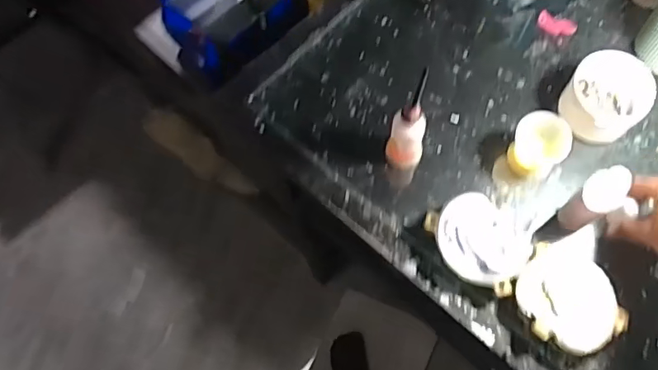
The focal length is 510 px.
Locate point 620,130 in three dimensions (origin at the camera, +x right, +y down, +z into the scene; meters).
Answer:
(0.366, -0.067, 0.614)

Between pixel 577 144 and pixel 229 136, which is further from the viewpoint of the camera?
pixel 229 136

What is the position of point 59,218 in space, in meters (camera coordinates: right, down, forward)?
(-0.794, 0.102, 1.558)

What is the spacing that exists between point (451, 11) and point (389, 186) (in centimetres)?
26.7

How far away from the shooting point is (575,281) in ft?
1.740

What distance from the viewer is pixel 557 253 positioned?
1.811 ft

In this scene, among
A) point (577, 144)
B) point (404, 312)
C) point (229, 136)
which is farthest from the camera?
point (404, 312)

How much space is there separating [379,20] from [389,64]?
2.76 inches

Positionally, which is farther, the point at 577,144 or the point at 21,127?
the point at 21,127

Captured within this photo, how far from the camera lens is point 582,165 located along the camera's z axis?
0.609 m

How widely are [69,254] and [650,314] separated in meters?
1.380

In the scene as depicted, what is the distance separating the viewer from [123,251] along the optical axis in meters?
1.378

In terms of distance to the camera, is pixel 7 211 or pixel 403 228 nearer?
pixel 403 228

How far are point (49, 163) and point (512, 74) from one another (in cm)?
136.1

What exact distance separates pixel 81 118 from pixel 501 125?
4.350ft

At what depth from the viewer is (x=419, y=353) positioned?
1.234 m

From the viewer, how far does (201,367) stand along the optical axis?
1.303m

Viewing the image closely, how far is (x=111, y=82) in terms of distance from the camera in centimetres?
159.9

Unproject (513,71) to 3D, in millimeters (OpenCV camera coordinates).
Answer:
(243, -148, 657)

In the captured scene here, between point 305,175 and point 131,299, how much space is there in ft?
3.072

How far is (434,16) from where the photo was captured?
0.696 metres

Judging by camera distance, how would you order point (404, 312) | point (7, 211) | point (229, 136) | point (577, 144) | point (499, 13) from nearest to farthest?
point (577, 144), point (499, 13), point (229, 136), point (404, 312), point (7, 211)

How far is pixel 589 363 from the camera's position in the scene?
0.521 metres
